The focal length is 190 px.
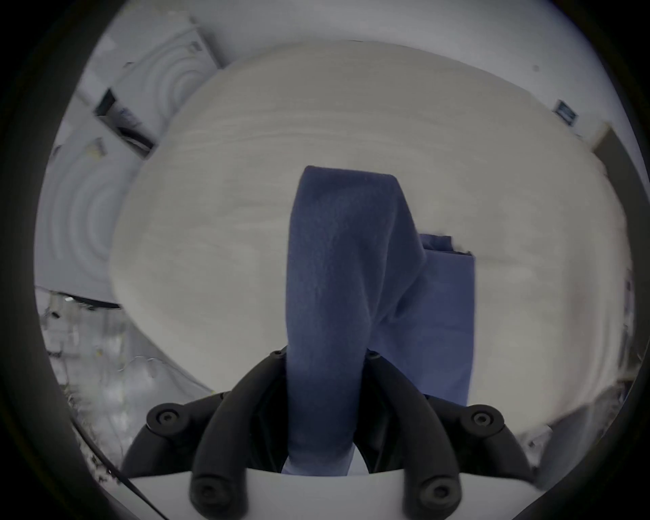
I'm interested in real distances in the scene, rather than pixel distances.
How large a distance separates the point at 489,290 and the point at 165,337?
0.464m

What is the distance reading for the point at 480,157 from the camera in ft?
0.693

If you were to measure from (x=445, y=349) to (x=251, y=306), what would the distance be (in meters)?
0.222

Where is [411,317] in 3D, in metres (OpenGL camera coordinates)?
(0.088, -0.058, -0.180)

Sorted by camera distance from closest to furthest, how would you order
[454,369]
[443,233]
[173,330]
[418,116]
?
[454,369] → [443,233] → [173,330] → [418,116]

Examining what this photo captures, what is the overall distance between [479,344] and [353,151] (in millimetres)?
294

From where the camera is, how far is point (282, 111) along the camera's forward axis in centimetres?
28.5

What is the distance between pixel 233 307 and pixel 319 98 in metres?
0.388

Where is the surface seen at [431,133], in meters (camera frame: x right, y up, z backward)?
(0.168, 0.204, -0.232)

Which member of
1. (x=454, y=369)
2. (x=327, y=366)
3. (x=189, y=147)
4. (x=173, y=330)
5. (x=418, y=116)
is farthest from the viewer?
(x=189, y=147)

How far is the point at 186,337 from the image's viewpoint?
0.712 ft

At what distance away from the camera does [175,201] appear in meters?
0.278

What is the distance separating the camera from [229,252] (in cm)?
23.2

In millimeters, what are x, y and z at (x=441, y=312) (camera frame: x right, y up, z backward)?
(120, -54, -171)

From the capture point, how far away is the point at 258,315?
20.8 centimetres

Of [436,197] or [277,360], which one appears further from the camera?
[436,197]

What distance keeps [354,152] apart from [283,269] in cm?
18.4

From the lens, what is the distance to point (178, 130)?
35.8 cm

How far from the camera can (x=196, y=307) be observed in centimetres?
22.3

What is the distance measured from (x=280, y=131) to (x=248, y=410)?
1.156ft

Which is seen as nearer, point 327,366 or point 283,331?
point 327,366

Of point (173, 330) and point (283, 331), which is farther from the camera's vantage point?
point (173, 330)

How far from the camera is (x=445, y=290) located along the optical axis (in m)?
0.175
